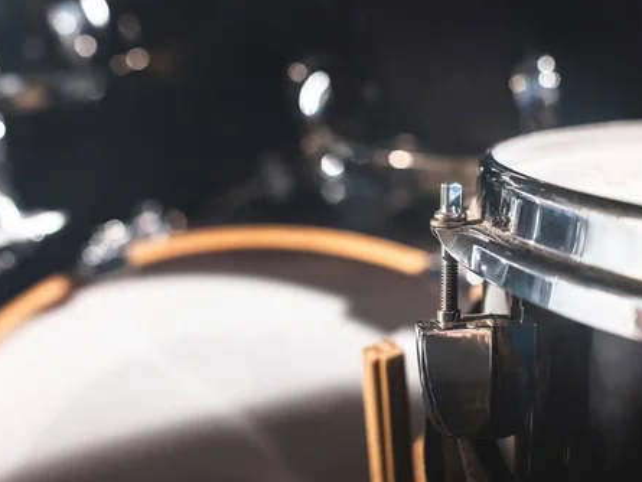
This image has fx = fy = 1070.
### Checking: how far is the metal screw @ (446, 260) from my camera right now (inches)? Return JSON.
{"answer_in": 13.6}

